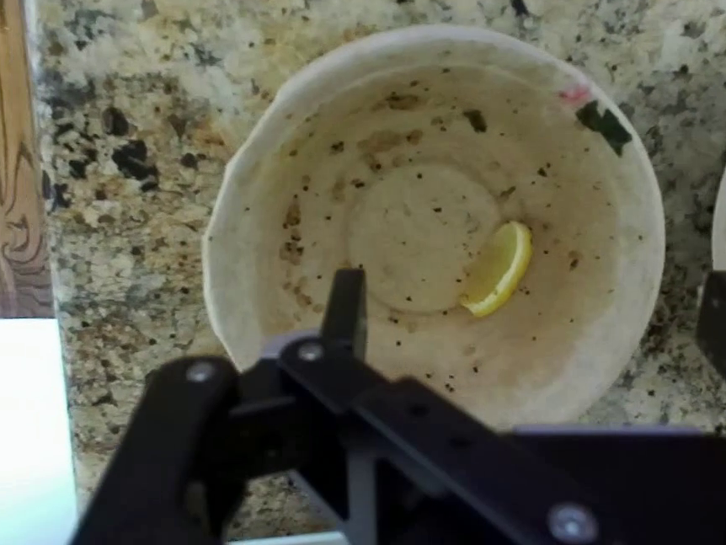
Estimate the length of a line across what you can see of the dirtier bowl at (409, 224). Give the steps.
Actual size: about 19.7 cm
Opposite edges: (227, 167), (661, 268)
Size in pixels = sqrt((661 - 227)^2 + (268 - 167)^2) = 446 px
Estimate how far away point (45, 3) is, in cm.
27.5
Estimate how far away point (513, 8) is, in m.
0.30
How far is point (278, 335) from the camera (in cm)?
29.0
